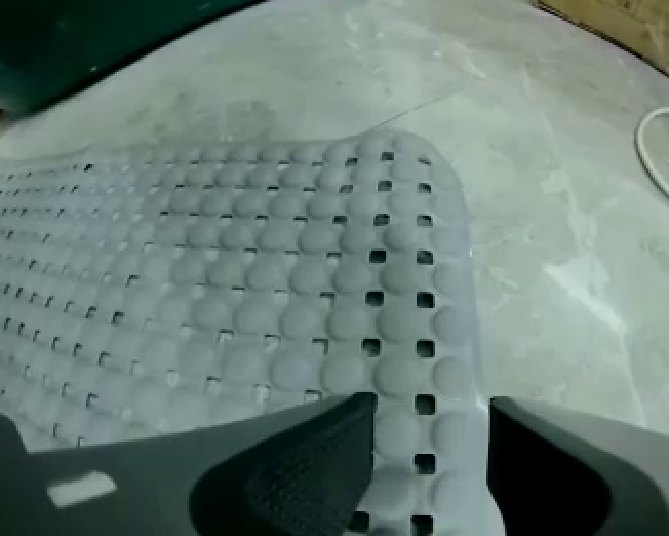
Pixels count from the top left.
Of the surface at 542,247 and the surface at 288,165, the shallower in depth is the surface at 542,247.
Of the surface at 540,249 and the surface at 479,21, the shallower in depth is the surface at 540,249.
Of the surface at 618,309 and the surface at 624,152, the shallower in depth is the surface at 618,309.
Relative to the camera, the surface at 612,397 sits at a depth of 118 millimetres.
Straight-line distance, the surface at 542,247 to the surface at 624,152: 169 millimetres.
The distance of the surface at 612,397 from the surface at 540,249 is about 103 millimetres.
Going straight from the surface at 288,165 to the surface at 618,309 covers 254 millimetres.
